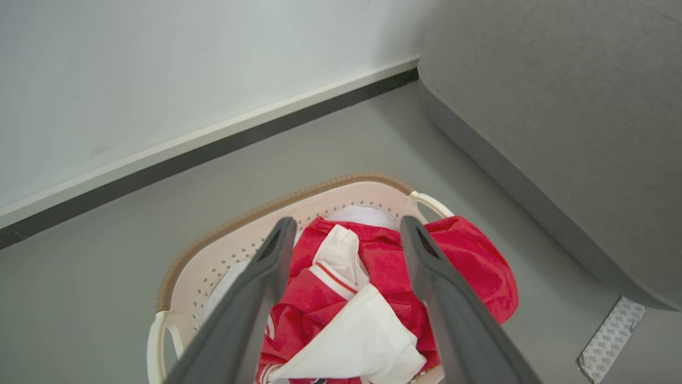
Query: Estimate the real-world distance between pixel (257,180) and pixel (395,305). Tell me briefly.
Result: ~13.7 inches
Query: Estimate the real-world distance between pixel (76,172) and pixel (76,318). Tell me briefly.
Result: ~8.7 inches
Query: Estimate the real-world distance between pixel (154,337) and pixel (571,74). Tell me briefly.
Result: ~19.9 inches
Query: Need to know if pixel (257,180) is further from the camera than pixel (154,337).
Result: Yep
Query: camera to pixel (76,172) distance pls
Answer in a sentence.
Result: Pixel (76,172) sits about 15.2 inches away.
